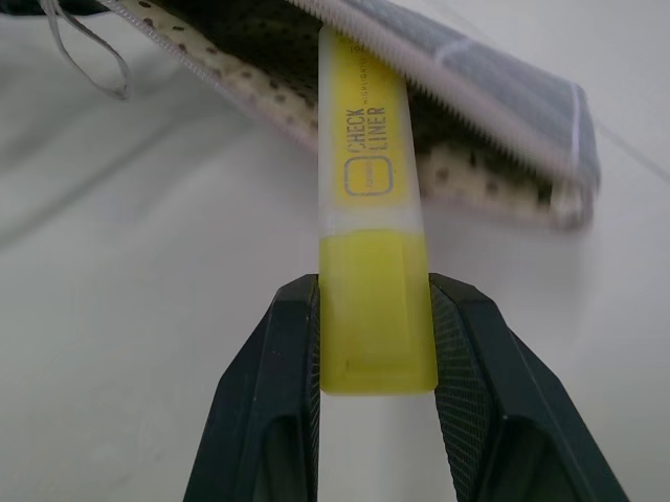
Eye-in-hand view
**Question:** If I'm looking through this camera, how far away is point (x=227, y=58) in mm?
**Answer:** 126

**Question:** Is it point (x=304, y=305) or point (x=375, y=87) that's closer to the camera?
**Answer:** point (x=304, y=305)

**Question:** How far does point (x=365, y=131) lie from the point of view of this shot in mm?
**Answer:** 105

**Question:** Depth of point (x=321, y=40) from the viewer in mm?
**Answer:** 119

